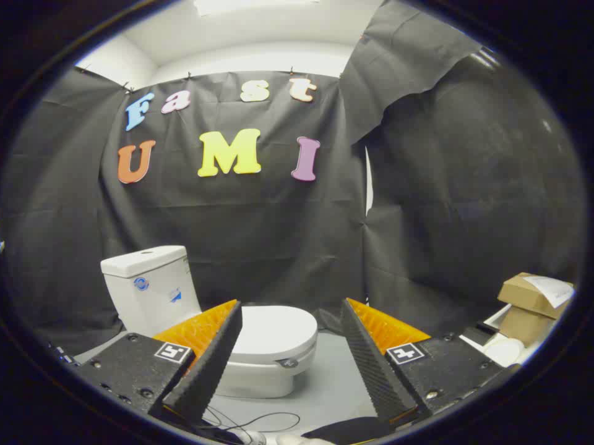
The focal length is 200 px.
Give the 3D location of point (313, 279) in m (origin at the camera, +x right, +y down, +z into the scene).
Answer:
(0.105, 0.414, 1.225)

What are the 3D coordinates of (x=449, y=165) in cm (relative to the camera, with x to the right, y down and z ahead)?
(50.4, -21.7, 48.5)

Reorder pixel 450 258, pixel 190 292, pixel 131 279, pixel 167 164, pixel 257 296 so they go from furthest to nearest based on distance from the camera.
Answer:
pixel 257 296, pixel 167 164, pixel 190 292, pixel 450 258, pixel 131 279

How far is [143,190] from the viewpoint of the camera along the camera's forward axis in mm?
971

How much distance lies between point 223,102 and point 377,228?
132.6 centimetres

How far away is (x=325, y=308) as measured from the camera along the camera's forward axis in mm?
1215

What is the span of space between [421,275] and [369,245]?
1.346 ft

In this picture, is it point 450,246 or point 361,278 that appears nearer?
point 450,246

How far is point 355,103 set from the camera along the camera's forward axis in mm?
947

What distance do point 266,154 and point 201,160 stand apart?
0.400 metres

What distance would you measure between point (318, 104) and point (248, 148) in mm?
637

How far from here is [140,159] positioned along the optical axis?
3.067ft

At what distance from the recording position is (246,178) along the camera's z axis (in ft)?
3.676

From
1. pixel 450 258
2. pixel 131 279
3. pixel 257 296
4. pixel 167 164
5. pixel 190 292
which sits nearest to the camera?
pixel 131 279

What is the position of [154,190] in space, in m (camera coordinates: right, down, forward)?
(-0.884, -0.236, 0.995)

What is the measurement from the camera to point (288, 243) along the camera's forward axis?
121.3cm

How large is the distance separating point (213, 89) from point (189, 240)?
47.60 inches

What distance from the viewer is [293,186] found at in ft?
3.892

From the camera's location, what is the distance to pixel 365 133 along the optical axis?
94.3 centimetres

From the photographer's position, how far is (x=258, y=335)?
525 millimetres

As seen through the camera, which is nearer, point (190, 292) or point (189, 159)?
point (190, 292)

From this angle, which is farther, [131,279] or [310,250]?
[310,250]

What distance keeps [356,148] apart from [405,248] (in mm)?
751
